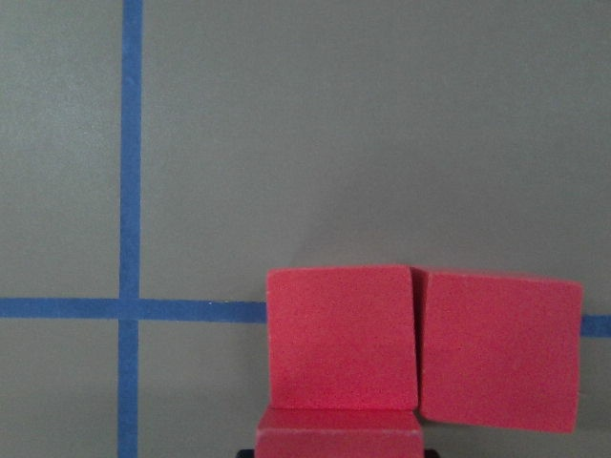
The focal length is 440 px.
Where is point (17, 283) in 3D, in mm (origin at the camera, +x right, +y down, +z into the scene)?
(-143, 26, 219)

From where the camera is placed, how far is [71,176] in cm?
21.7

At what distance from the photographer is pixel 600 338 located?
19.1cm

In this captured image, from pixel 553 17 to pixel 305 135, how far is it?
12.1cm

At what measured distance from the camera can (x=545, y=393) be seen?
0.475 feet

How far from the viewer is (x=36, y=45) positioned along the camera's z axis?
0.220 metres

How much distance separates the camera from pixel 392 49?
0.663ft

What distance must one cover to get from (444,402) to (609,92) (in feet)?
0.499

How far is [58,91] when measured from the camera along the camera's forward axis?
0.718 ft

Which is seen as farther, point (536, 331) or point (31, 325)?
point (31, 325)

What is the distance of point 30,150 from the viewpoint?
0.721ft

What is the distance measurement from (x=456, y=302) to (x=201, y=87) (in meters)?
0.150

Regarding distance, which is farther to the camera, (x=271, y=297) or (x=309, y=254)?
(x=309, y=254)

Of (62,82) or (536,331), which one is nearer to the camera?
(536,331)

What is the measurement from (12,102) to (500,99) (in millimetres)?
235

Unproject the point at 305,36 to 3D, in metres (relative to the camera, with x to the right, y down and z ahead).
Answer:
(0.000, -0.091, 0.207)

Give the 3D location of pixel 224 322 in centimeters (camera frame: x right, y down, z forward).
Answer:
(-3.8, 4.3, 20.8)

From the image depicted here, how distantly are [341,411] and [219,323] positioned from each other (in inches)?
3.15

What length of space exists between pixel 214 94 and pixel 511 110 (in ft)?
0.445

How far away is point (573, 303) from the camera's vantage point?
0.146m

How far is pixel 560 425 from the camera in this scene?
14.3cm
